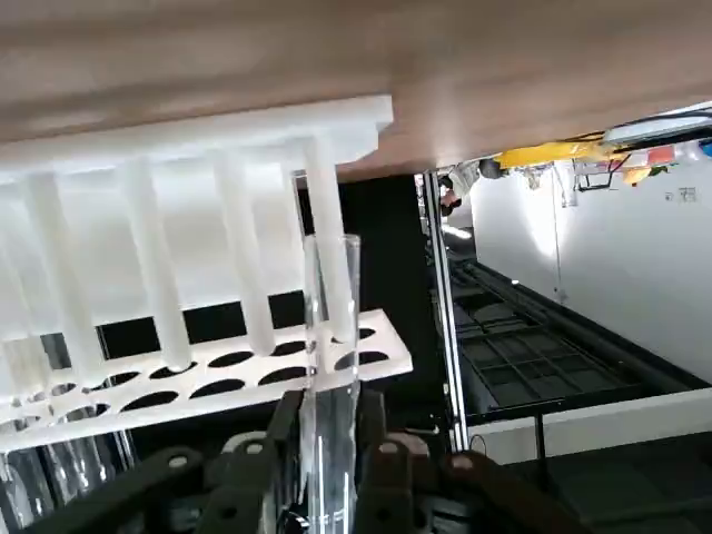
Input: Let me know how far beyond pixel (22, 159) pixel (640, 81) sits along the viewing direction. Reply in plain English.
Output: Roughly 64 mm.
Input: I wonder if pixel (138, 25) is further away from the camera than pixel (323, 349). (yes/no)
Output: No
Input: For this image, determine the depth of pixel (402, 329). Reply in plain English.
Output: About 1466 mm.
